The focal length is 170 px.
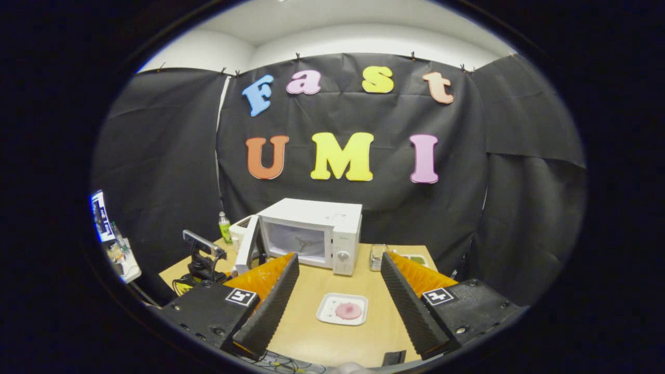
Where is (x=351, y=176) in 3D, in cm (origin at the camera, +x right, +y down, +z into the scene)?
(10.5, -9.3, 94.2)

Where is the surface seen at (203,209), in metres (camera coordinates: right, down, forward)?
(-0.813, 0.134, 0.815)

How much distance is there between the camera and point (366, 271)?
23.38 inches

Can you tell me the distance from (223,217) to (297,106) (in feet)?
2.762

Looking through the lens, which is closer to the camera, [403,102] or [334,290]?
[334,290]

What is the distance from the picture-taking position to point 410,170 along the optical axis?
880 mm

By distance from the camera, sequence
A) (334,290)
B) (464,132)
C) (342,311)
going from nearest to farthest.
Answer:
1. (342,311)
2. (334,290)
3. (464,132)

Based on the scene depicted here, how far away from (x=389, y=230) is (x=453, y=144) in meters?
0.734

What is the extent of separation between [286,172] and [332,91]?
64.7 centimetres

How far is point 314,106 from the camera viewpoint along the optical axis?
897mm

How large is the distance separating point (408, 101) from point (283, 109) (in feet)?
2.505

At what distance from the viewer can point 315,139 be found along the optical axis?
0.934 meters

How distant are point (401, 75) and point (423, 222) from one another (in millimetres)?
1091

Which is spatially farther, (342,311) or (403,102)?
(403,102)

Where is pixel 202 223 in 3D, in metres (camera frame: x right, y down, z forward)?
(-0.826, 0.231, 0.799)

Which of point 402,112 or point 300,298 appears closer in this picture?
point 300,298

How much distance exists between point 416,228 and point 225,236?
1098mm

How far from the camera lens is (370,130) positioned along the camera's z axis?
88.6cm

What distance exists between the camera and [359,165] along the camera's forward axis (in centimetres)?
92.8

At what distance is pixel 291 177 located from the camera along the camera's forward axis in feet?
3.180

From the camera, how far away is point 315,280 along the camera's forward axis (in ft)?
1.760

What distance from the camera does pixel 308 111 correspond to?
90.5 centimetres

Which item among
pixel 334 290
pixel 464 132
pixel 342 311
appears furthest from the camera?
pixel 464 132
